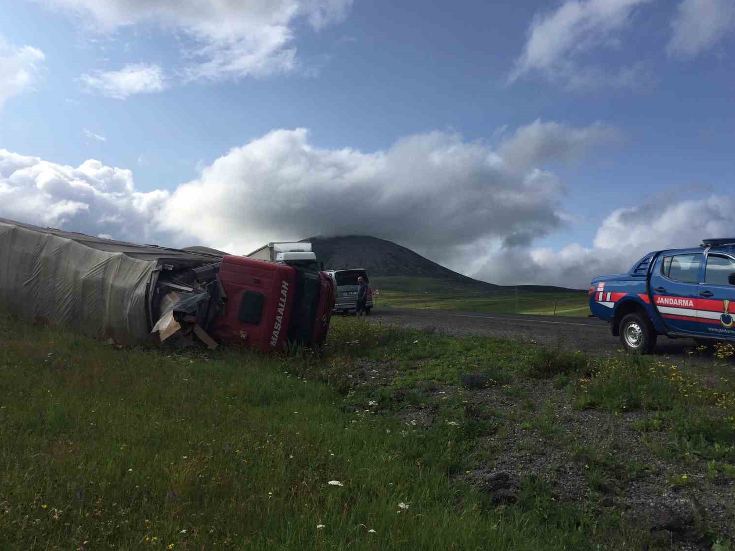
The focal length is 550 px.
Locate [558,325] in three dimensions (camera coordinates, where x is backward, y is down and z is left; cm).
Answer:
(-1917, 178, -670)

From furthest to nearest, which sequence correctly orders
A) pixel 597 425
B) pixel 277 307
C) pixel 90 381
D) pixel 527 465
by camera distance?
1. pixel 277 307
2. pixel 90 381
3. pixel 597 425
4. pixel 527 465

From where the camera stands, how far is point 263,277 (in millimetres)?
11753

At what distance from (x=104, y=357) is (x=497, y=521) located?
26.2ft

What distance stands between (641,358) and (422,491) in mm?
6049

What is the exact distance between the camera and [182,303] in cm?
1131

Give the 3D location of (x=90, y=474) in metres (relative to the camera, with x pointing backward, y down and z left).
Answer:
(-4.29, 1.57, 2.17)

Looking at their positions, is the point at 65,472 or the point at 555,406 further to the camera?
the point at 555,406

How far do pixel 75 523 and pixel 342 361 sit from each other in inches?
298

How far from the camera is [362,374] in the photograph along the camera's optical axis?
1028 cm

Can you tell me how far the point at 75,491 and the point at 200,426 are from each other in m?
1.96

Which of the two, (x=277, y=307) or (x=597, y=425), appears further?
(x=277, y=307)

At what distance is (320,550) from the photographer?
10.9 ft

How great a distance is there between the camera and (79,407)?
6290 millimetres

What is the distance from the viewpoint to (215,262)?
14493 mm

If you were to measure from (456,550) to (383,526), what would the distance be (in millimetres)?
557

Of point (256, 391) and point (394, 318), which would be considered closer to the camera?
point (256, 391)

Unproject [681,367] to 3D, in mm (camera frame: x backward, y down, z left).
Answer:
(-8943, 1514, -5163)

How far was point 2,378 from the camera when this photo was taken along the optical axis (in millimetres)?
7440

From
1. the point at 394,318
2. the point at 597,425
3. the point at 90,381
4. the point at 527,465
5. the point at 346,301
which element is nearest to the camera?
the point at 527,465

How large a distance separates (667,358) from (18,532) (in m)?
10.4

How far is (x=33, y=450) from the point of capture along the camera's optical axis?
4.81 meters

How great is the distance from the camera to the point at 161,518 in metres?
3.68
